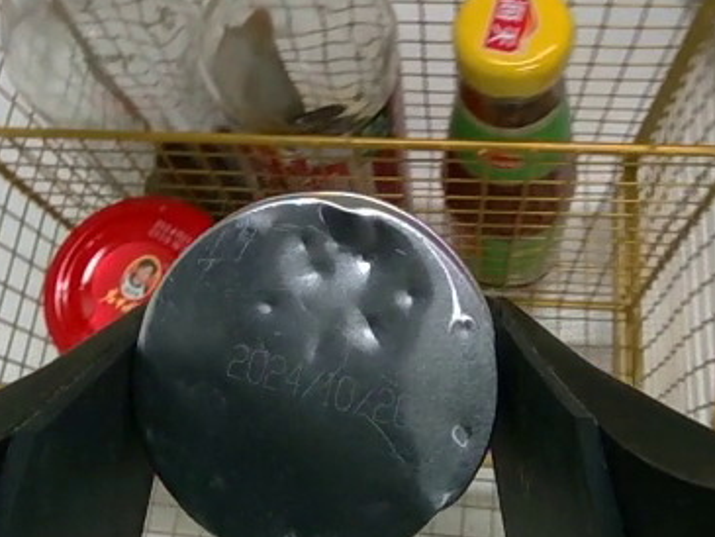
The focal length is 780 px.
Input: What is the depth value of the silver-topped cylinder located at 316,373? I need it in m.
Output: About 0.120 m.
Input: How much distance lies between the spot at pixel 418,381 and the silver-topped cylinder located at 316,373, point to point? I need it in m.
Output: About 0.016 m.
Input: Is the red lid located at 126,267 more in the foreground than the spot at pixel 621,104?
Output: Yes.
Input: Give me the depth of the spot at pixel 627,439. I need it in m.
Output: About 0.081 m.
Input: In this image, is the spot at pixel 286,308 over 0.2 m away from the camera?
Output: No.
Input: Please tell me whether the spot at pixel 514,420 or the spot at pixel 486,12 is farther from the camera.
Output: The spot at pixel 486,12.
